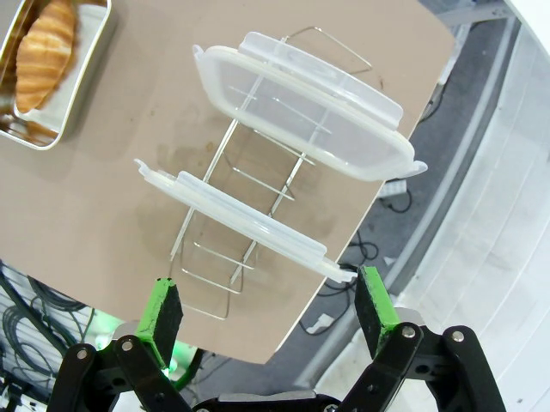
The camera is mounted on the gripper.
Which is nearer to the camera, would you say: the point at column 335, row 47 or the point at column 335, row 335?
1. the point at column 335, row 335
2. the point at column 335, row 47
Answer: 2.
Work out whether the point at column 332, row 377 or the point at column 158, row 29 is the more distant one.
1. the point at column 158, row 29
2. the point at column 332, row 377
Answer: 2.
Say the depth of the point at column 412, row 184.
1. 2.18 meters
2. 0.98 meters
3. 1.46 meters
4. 0.66 meters
Answer: 3.
Q: distance between the point at column 335, row 47 and the point at column 250, row 150?
1. 0.17 meters
2. 0.10 meters
Answer: 1.
Would you say the point at column 449, row 246 sits under 4 meters away from the camera?
1. No
2. Yes
Answer: 2.
How far is the point at column 449, row 246 located from the point at column 158, row 29?
1. 2.42 meters
2. 1.55 meters
Answer: 2.
